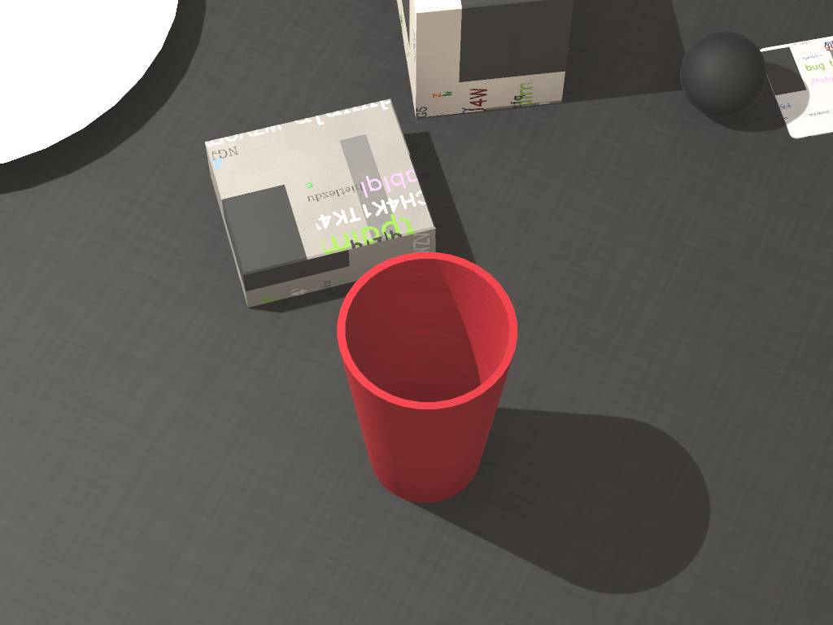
**So how far away from us is the surface at [295, 50] in this picture?**
Estimated at 883 mm.

**How far does the camera sit from the cup at [426, 356]?**
That's 755 mm.

**What distance is the surface at [818, 390] from the camera at?**
The depth is 792 mm.

**Find the distance between the box at [319, 200] and the camera.**
Estimated at 805 mm.

**Taking 1100 mm as the threshold, is the surface at [152, 22] beyond it from the camera?**
No

**Guess how far the surface at [541, 491] is from the lens.**
The depth is 768 mm.

